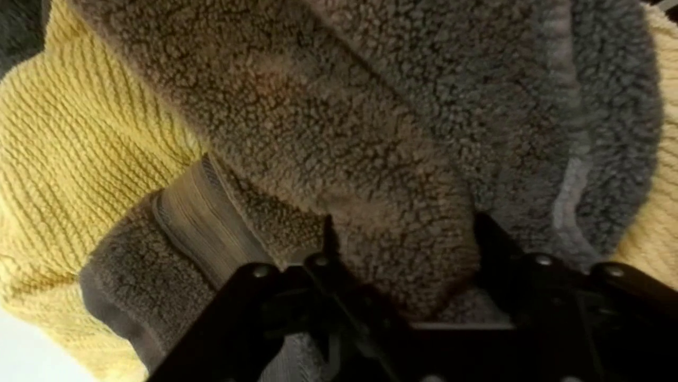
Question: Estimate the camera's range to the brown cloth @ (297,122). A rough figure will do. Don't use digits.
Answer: fifteen centimetres

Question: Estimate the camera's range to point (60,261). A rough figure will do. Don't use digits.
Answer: twenty-four centimetres

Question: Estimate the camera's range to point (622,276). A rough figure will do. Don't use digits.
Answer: eleven centimetres

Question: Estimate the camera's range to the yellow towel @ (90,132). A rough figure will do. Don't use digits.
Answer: twenty-one centimetres

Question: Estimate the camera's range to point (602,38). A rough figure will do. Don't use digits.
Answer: thirteen centimetres

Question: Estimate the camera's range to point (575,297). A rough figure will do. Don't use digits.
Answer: ten centimetres

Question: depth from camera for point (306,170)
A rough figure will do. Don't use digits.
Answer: fifteen centimetres

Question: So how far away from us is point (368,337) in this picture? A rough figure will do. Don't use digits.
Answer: eight centimetres

